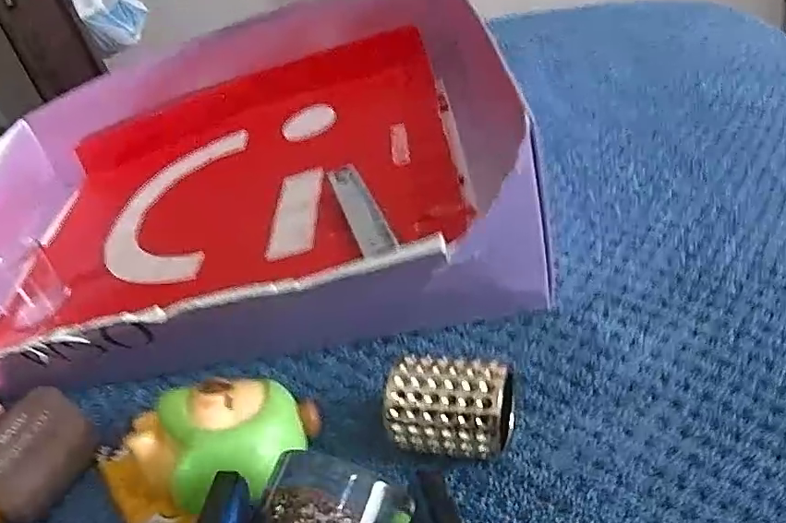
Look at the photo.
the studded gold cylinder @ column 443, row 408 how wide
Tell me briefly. Probably around 0.032 m.
